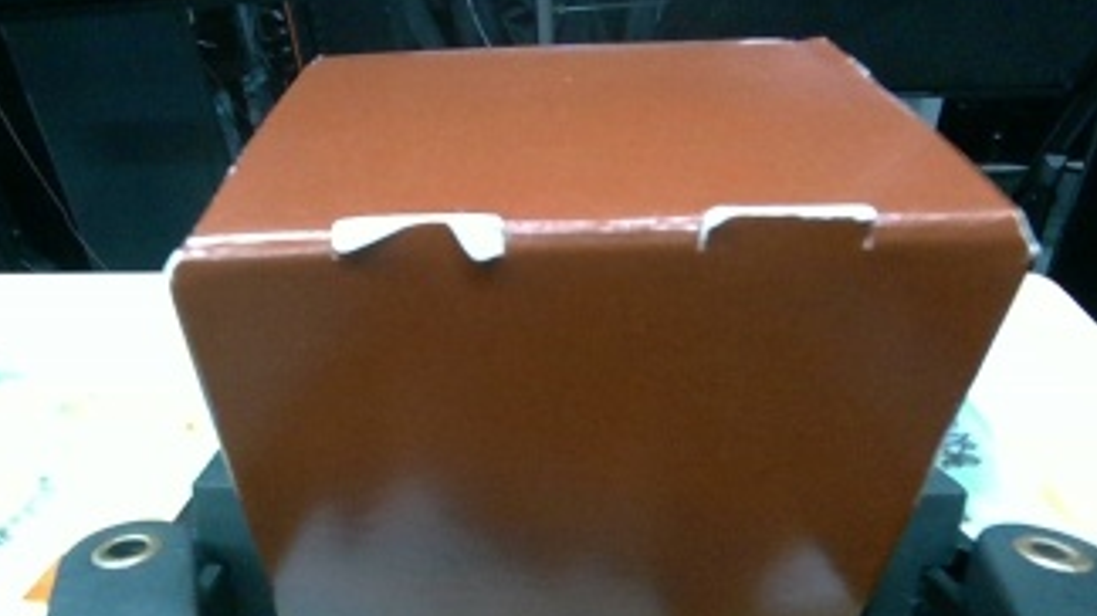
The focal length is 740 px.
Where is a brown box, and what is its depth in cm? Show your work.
Pixel: (594, 468)
Edge pixels: (211, 406), (956, 406)
Apparent size = 956 − 211 = 745 px
Real size ≈ 5.5 cm
Depth = focal length × real size ÷ apparent size = 740 × 5.5 ÷ 745 = 5.5 cm
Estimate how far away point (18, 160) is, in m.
1.350
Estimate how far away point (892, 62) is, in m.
0.758
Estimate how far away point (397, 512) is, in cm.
6.2
